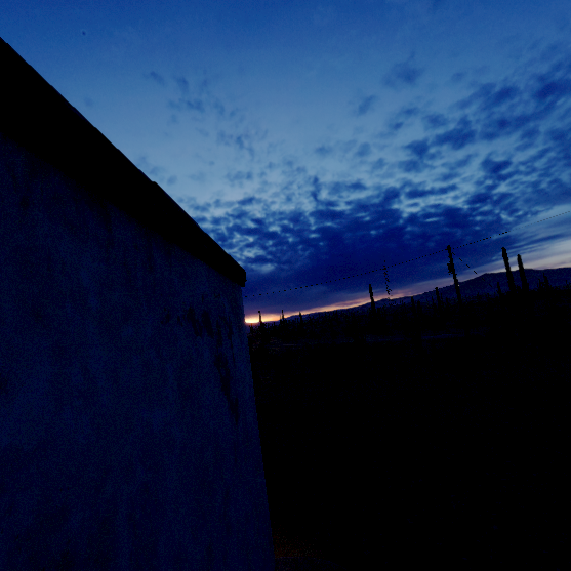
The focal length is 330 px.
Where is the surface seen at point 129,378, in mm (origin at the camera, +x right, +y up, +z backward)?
(-800, -475, -1615)

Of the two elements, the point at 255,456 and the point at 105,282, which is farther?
the point at 255,456

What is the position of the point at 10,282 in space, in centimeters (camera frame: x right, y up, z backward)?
(-89, 1, -102)

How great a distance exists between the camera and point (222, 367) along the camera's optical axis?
3367 millimetres

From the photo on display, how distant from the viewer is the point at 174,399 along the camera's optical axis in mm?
2099

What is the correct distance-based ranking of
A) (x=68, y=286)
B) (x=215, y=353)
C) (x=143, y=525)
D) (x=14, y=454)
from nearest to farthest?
(x=14, y=454) < (x=68, y=286) < (x=143, y=525) < (x=215, y=353)

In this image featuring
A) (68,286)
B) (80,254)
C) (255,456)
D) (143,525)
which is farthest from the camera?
(255,456)

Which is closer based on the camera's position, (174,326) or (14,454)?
(14,454)

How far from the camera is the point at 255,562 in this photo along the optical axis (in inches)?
138

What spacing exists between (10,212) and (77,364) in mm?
597

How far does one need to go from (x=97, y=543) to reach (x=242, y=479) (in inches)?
99.0

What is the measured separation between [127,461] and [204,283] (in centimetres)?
188

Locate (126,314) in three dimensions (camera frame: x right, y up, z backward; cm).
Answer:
(-84, -15, -168)

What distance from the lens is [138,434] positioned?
5.31ft

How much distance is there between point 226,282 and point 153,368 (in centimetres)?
228

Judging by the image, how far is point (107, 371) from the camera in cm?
144

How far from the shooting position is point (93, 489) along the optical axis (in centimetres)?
124

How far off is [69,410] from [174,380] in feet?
3.21

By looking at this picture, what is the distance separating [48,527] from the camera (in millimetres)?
1013

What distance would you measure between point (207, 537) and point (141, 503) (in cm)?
105

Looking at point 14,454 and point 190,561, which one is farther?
point 190,561

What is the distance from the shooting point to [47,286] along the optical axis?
1176 mm

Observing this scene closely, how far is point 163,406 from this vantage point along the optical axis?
6.33 feet
